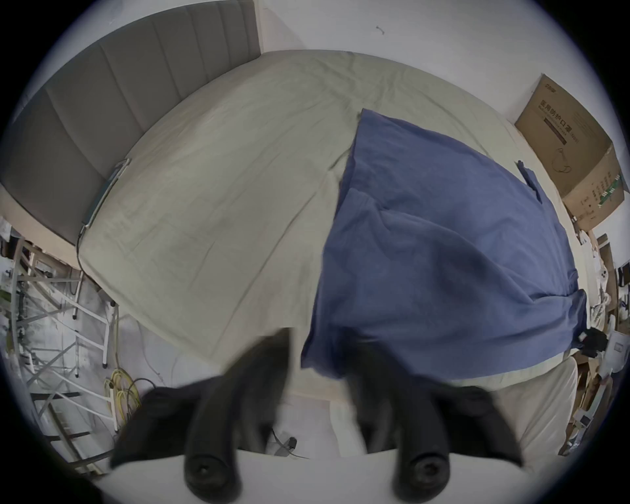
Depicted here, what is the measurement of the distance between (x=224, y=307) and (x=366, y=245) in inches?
5.40

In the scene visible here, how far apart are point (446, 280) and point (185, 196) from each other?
0.999 feet

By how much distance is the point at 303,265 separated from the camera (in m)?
0.15

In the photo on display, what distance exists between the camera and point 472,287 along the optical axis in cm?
15.0

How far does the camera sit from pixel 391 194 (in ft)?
0.60

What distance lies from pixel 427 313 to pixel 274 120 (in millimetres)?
322

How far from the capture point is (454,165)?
210mm

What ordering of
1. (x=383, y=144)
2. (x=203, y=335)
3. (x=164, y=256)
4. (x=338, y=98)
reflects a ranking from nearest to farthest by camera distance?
1. (x=203, y=335)
2. (x=164, y=256)
3. (x=383, y=144)
4. (x=338, y=98)

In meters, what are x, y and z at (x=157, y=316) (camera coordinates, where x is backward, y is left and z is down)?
(-0.133, 0.155, 0.062)

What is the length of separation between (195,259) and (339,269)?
0.13 metres

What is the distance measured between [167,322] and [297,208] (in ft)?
0.55

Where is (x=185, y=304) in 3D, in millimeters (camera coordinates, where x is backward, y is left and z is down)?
(-140, 118, 47)

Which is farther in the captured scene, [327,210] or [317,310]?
[327,210]

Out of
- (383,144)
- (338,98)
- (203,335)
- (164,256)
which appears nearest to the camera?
(203,335)

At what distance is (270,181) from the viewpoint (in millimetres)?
188

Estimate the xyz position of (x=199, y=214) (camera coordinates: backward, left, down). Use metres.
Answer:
(-0.173, 0.123, -0.041)

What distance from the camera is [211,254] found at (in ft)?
0.52

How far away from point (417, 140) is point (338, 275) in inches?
9.71

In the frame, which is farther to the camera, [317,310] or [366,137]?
[366,137]

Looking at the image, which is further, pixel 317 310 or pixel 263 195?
pixel 263 195

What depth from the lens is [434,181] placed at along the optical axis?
0.638ft

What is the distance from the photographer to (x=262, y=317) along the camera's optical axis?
0.455ft

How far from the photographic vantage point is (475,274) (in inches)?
5.99
